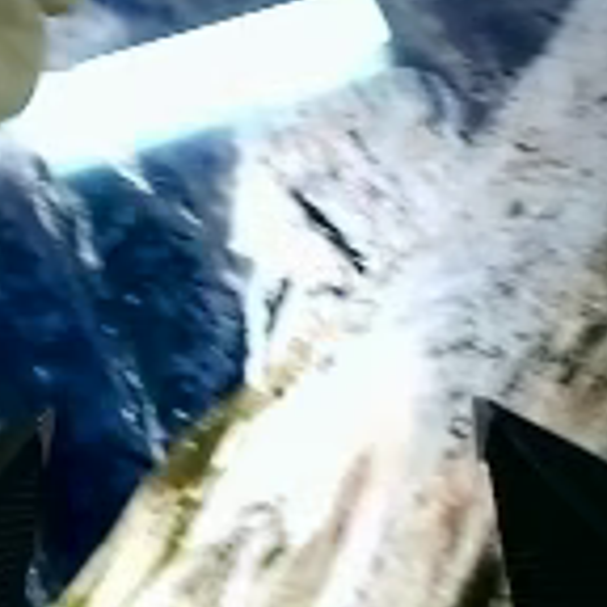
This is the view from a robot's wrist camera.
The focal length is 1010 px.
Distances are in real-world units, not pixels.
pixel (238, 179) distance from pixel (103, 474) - 13 cm
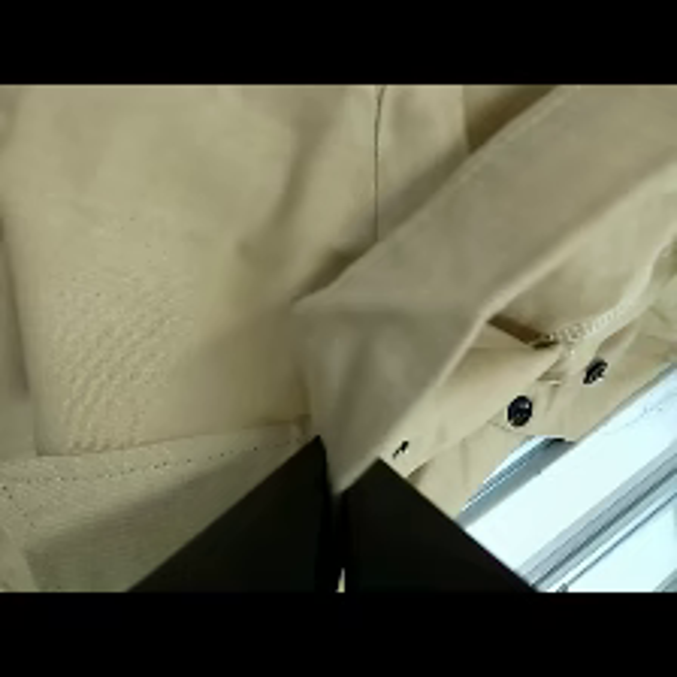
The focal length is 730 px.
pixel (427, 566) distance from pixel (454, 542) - 1 cm
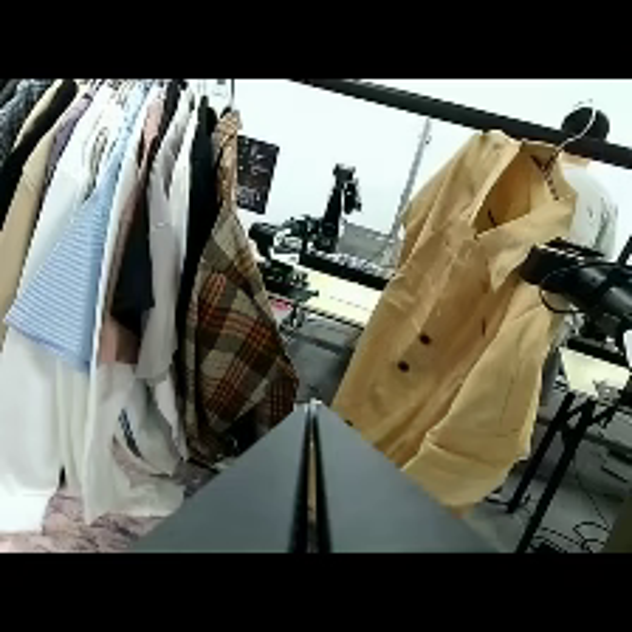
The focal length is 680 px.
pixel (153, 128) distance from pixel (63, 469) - 49 cm
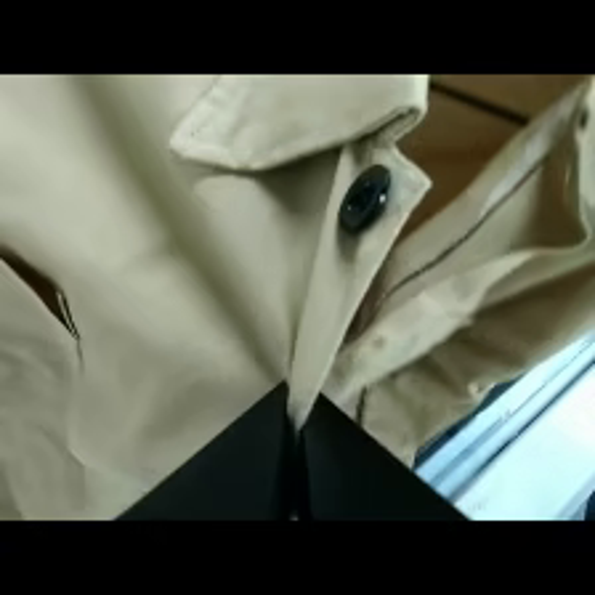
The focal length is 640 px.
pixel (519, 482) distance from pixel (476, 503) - 5 cm
